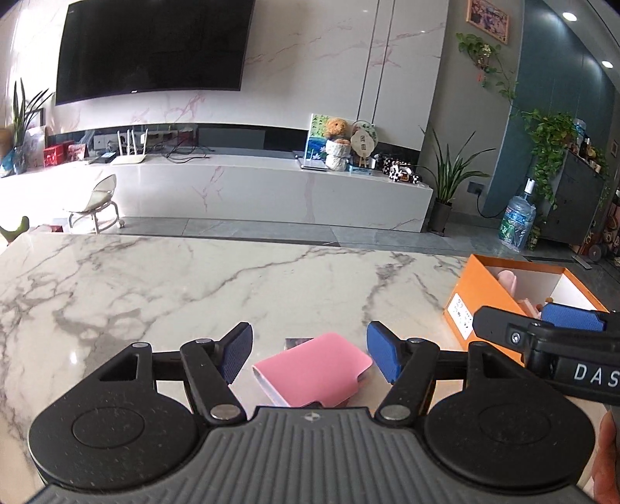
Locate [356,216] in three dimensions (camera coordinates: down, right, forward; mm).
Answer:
(-248, 263, 1677)

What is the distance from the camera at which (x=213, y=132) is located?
1.535 m

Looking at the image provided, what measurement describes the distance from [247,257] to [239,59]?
1.282 m

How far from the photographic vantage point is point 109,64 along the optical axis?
1033 millimetres

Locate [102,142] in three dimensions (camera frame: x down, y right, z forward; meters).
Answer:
(-0.730, -1.299, 1.347)

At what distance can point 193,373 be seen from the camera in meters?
0.076

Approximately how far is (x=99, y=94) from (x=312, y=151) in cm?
136.8

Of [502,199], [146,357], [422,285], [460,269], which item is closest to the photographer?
[146,357]

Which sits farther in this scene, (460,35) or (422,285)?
(460,35)

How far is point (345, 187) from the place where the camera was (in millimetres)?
1567

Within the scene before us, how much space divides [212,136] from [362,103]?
3.045ft

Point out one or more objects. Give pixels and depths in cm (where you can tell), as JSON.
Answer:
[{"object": "flat pink pouch", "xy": [314, 368], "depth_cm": 26.7}, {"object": "marble table", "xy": [194, 287], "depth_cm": 40.8}, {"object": "orange box", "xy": [481, 299]}]

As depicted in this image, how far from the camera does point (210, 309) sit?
37.7 centimetres

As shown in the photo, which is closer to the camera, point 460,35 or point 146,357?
point 146,357

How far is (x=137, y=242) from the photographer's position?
1.598 ft

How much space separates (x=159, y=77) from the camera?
116.9 cm

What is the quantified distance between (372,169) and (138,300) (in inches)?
60.04

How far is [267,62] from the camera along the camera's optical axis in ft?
4.416
